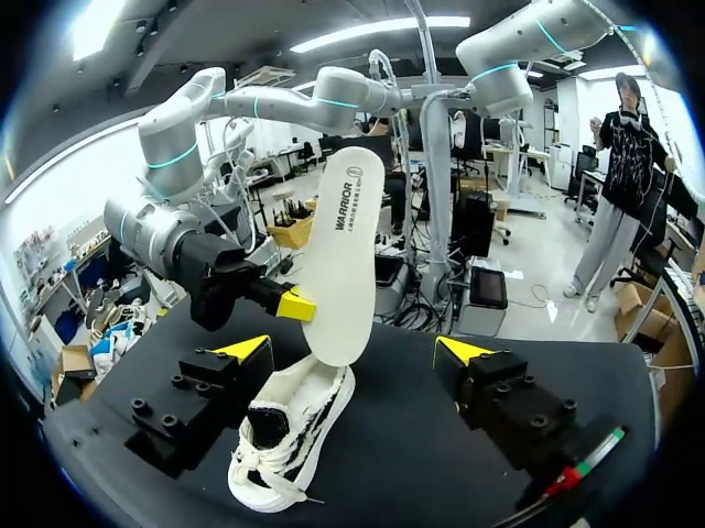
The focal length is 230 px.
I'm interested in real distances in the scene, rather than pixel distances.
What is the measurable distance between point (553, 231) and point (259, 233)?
3189 mm

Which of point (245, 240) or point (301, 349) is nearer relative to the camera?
point (301, 349)

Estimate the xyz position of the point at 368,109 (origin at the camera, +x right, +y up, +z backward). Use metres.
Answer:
(0.043, 0.472, -0.630)

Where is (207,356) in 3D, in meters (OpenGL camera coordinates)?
(-0.053, -0.036, -0.067)

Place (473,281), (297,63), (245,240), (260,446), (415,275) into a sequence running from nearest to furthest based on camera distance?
(260,446), (473,281), (415,275), (245,240), (297,63)

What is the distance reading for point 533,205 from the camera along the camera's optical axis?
258.0 centimetres

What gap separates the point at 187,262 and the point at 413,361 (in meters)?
0.342

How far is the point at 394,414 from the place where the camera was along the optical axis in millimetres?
258

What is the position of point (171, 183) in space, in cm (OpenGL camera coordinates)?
(-27.1, 11.1, -25.2)

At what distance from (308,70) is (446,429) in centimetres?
607.4

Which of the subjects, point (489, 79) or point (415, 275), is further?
point (415, 275)

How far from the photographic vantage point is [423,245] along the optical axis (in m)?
1.462

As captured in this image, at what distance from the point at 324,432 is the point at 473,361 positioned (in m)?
0.260

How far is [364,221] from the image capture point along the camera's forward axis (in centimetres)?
24.3

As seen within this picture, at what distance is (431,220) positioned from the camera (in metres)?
1.010

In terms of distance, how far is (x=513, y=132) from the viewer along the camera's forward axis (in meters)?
2.405

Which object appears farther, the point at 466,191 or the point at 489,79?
the point at 466,191

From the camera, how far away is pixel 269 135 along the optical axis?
5.098 meters

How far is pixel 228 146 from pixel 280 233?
3.981 feet

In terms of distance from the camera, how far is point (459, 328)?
3.441ft

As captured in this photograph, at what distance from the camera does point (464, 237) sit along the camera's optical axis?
1.369 metres

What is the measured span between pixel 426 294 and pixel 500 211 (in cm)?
178.5

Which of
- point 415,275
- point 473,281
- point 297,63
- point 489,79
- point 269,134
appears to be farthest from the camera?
point 269,134
